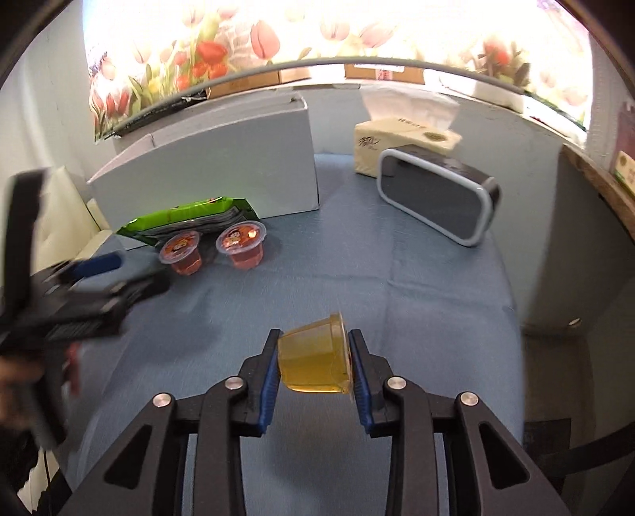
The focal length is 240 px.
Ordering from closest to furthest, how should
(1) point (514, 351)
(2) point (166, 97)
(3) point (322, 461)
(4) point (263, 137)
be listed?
(3) point (322, 461), (1) point (514, 351), (4) point (263, 137), (2) point (166, 97)

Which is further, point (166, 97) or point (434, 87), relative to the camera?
point (166, 97)

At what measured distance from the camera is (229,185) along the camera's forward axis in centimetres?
24.0

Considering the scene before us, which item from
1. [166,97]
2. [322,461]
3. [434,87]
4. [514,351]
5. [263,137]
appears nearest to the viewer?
[322,461]

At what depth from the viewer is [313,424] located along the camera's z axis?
0.129 m

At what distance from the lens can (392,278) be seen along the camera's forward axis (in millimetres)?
199

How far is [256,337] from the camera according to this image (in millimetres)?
174

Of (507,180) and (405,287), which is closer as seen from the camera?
(405,287)

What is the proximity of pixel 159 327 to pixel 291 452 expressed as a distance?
15.4cm

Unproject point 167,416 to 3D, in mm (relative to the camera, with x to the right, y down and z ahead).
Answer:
(-44, 43, 55)

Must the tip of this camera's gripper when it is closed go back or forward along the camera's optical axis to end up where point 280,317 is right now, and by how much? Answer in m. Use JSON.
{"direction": "forward", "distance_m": 0.055}

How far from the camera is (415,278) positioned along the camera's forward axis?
19.6 cm

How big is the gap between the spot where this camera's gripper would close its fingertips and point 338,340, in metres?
0.039

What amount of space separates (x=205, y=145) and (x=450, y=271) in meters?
0.263

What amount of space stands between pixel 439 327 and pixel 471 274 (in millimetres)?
71

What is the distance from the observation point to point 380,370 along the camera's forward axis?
3.29 inches

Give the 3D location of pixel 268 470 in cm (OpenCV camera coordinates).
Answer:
(-2.7, 11.7, 10.9)

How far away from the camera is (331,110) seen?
0.420 meters

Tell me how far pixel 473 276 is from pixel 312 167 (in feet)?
0.631

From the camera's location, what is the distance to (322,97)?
1.324 ft

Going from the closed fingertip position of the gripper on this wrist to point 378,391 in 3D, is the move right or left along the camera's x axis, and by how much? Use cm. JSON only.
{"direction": "right", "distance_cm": 2.0}

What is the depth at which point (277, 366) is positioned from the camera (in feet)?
0.309

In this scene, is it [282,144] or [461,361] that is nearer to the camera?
[461,361]

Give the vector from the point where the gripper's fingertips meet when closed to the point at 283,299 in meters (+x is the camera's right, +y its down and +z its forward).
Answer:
(-0.025, -0.016, 0.067)

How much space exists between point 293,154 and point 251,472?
26.7cm

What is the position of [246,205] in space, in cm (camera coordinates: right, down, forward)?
(-6.3, -6.5, 21.8)

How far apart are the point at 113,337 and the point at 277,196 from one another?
23.4 centimetres
